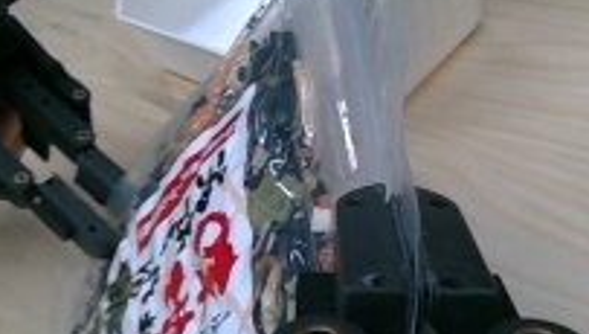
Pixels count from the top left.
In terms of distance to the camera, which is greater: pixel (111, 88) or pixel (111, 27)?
pixel (111, 27)
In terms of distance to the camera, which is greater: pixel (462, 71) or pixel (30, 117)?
pixel (462, 71)
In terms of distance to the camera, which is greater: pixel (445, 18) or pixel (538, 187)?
pixel (445, 18)
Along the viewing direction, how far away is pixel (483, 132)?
0.315 meters
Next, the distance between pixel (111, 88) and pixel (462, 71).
0.263 meters
